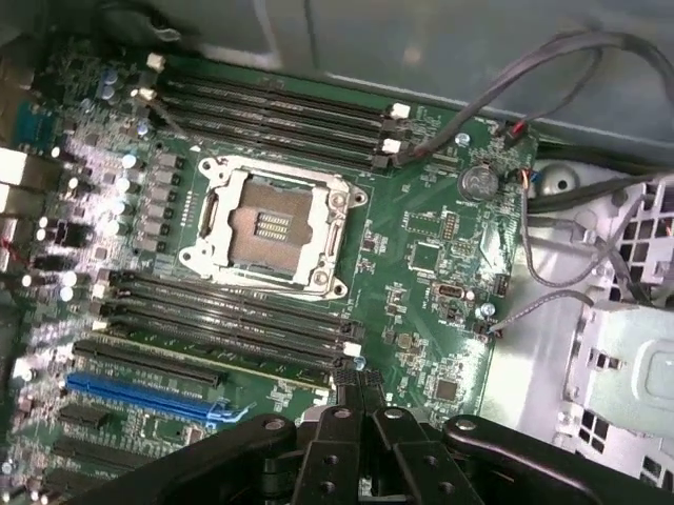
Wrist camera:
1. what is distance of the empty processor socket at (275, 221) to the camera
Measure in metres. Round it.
The empty processor socket at (275, 221) is at a depth of 0.25 m.
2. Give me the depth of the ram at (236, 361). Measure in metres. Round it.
The range from the camera to the ram at (236, 361) is 0.24 m.
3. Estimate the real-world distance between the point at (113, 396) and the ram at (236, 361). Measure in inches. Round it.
As the crow flies, the point at (113, 396) to the ram at (236, 361) is 3 in.
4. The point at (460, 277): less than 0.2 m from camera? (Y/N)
N
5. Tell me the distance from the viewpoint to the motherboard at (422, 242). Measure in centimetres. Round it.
Along the camera's viewing axis, the motherboard at (422, 242) is 25 cm out.
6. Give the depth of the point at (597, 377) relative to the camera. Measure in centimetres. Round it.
The point at (597, 377) sits 17 cm from the camera.
